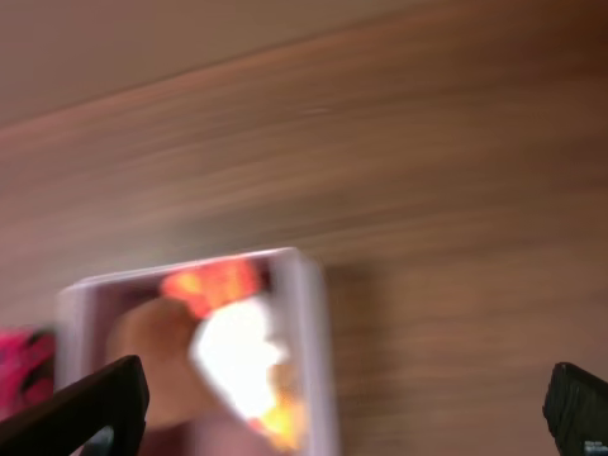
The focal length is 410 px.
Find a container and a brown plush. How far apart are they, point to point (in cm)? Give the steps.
Container: at (101, 297), depth ≈ 35.8 cm
Brown plush: at (152, 331), depth ≈ 32.9 cm
Gap in the image plane ≈ 6.3 cm
Depth gap = 35.8 - 32.9 = 2.9 cm
Distance = sqrt(gap in the image plane^2 + depth gap^2) = sqrt(6.3^2 + 2.9^2) = 6.9 cm
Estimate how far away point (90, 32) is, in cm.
42.2
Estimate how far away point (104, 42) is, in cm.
43.7
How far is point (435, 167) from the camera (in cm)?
40.6
